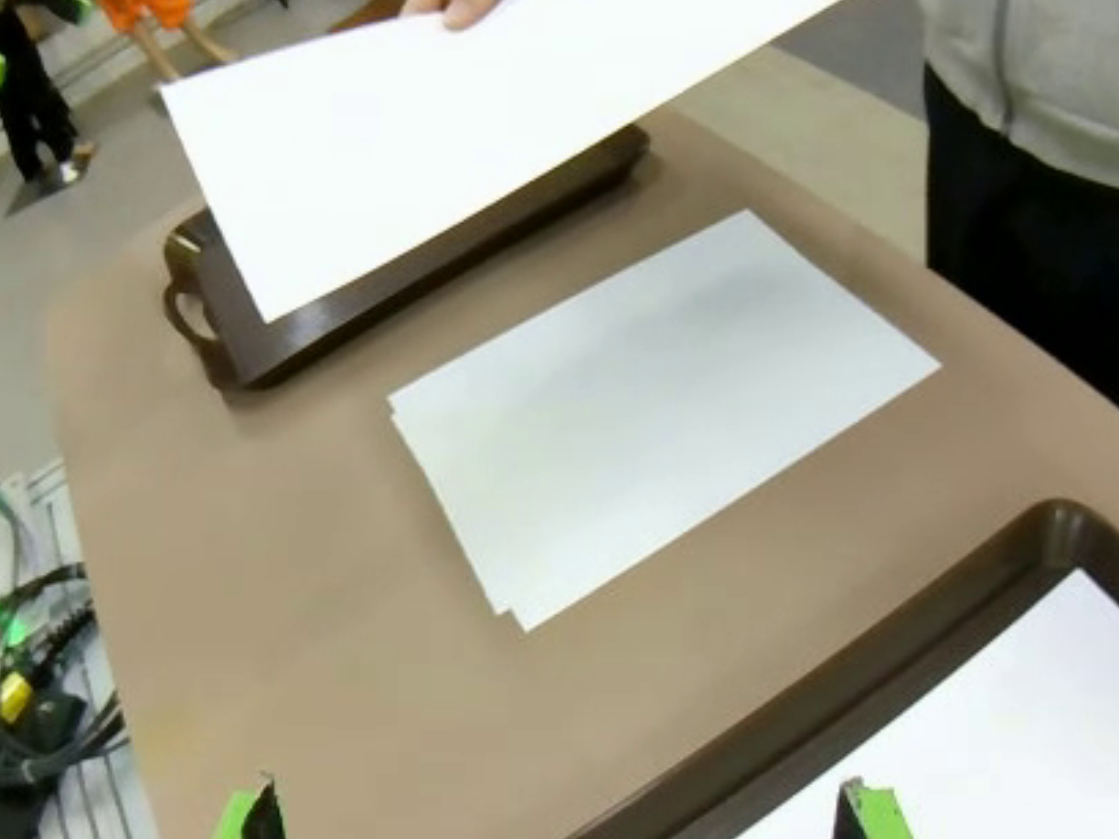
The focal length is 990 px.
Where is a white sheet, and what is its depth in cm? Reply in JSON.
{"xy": [602, 426], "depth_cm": 61.1}
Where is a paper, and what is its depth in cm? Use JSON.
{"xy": [346, 146], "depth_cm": 43.0}
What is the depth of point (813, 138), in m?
2.140
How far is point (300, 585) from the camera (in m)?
0.605
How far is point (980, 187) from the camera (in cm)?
70.4
